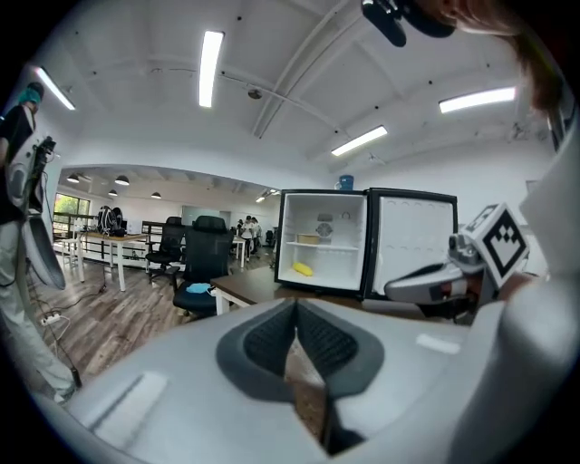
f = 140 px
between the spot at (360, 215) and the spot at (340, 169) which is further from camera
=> The spot at (340, 169)
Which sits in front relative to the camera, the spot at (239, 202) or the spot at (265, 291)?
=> The spot at (265, 291)
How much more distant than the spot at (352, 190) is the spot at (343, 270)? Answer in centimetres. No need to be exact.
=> 17 cm
